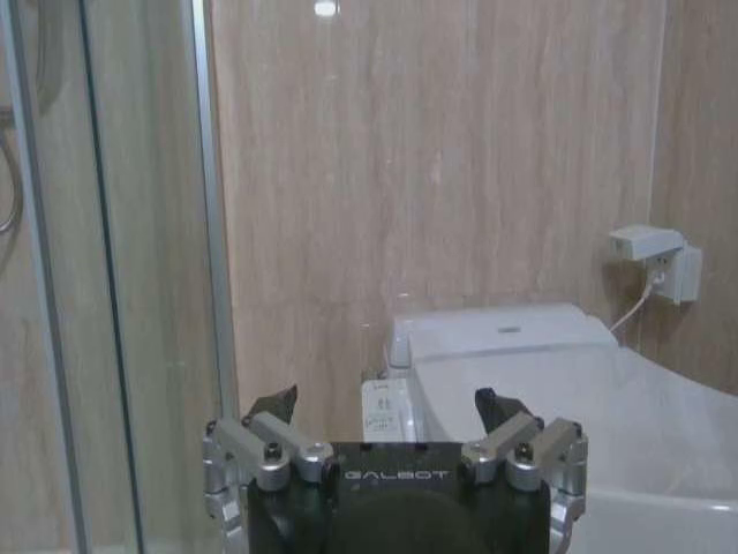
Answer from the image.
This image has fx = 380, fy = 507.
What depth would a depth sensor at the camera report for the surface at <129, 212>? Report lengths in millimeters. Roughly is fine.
approximately 585 mm
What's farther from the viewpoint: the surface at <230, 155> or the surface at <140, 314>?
the surface at <230, 155>
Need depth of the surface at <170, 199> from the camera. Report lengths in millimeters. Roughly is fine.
approximately 705 mm
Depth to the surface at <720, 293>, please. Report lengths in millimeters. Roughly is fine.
approximately 767 mm
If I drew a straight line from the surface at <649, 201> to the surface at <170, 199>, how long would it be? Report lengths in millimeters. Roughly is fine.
approximately 1097 mm
